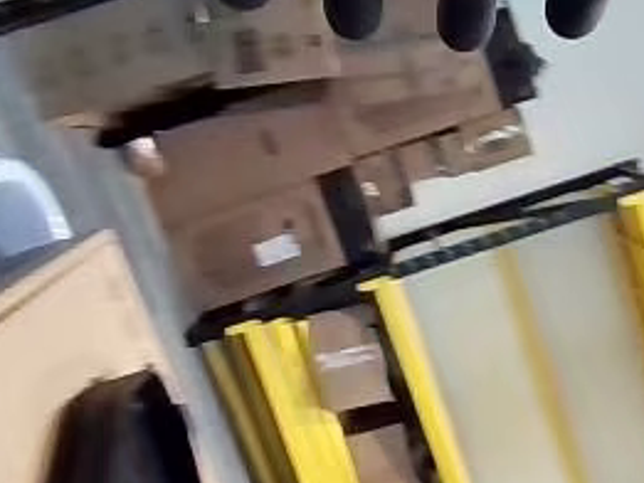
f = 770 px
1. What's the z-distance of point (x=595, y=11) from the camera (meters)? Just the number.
0.20
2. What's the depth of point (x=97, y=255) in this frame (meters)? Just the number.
0.52
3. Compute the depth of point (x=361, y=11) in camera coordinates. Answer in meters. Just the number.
0.21
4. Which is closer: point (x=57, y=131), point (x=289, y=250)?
point (x=57, y=131)
